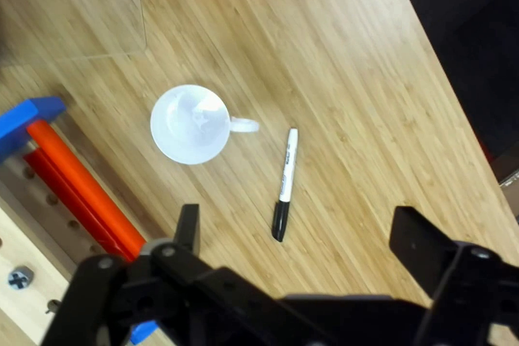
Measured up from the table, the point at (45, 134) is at 6.7 cm.
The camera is 40.5 cm above the table.
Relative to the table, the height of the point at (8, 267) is 12.1 cm.
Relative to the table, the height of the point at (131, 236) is 6.6 cm.
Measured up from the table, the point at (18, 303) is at 12.2 cm.
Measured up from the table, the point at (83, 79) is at 0.0 cm.
